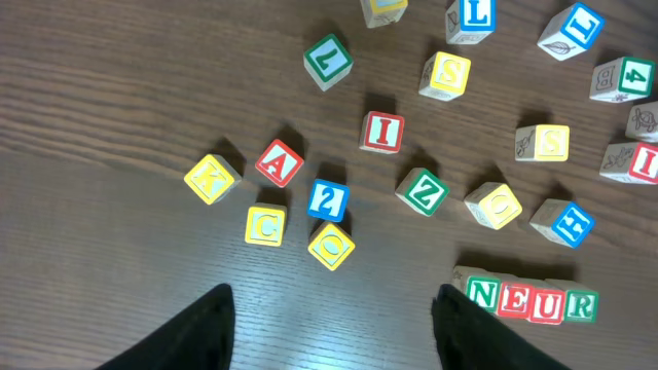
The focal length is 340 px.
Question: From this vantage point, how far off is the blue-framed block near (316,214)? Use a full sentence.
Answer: The blue-framed block near (316,214) appears at a camera distance of 11 inches.

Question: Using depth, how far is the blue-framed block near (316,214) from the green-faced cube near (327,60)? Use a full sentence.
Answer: A string stretched from the blue-framed block near (316,214) to the green-faced cube near (327,60) would measure 5 inches.

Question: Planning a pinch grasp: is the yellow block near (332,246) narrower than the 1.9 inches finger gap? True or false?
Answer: true

